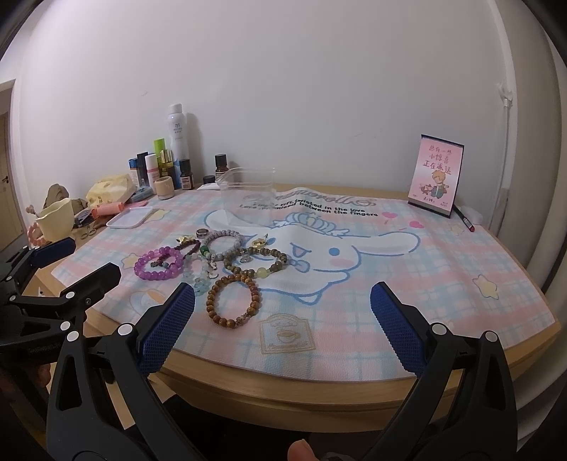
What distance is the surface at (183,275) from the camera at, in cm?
23.8 centimetres
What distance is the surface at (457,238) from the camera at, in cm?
28.8 centimetres
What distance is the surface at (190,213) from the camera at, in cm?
39.5 centimetres
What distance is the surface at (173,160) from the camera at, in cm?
53.1 centimetres
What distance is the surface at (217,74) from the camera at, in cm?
46.4 centimetres
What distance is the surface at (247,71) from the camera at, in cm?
45.5 centimetres
